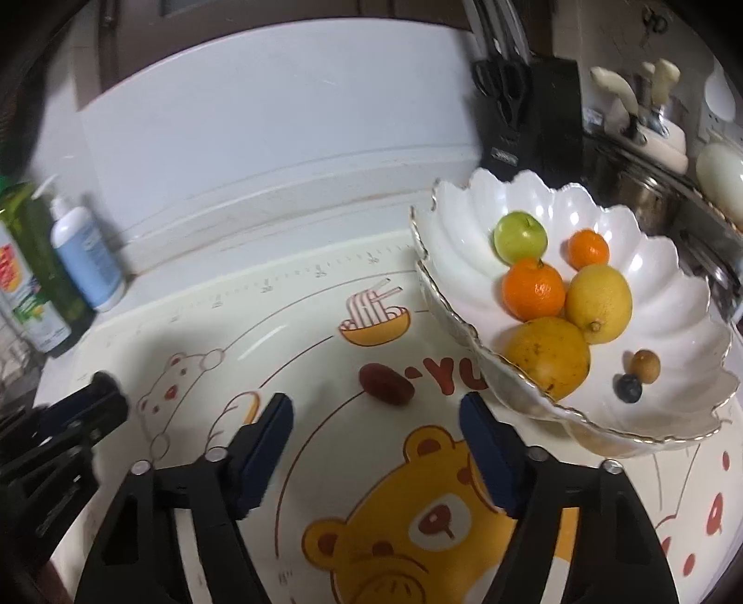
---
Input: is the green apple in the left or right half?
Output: Right.
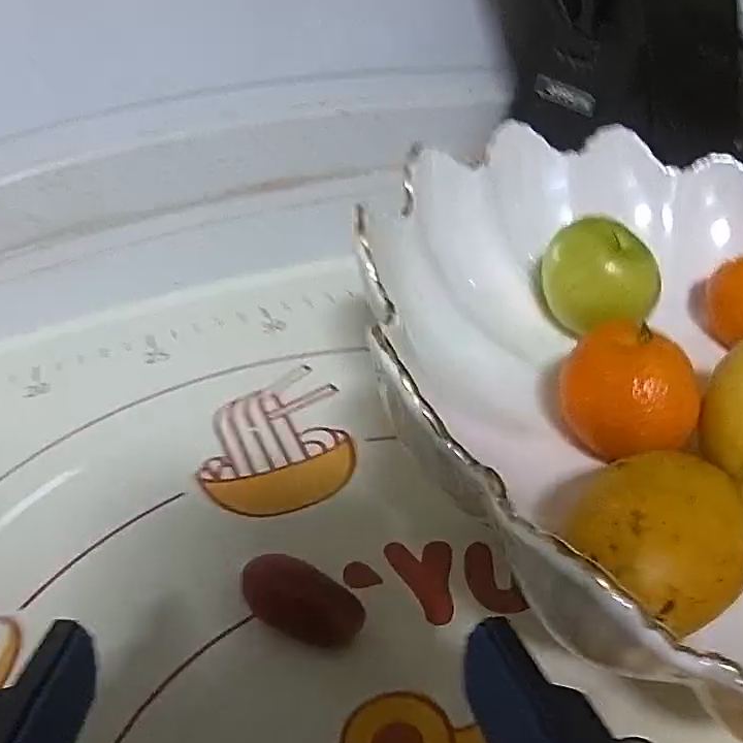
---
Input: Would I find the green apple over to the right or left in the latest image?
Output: Right.
